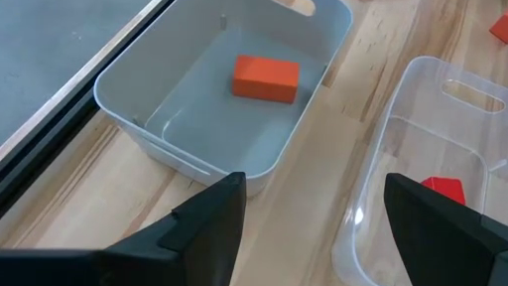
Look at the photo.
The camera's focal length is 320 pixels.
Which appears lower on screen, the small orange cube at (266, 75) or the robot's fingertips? the robot's fingertips
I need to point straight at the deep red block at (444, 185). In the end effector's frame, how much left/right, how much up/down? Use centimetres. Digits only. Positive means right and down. (+12, +8)
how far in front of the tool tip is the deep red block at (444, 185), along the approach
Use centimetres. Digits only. 15
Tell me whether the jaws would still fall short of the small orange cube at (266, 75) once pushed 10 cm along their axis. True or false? true
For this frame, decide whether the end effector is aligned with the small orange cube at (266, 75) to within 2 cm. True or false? false
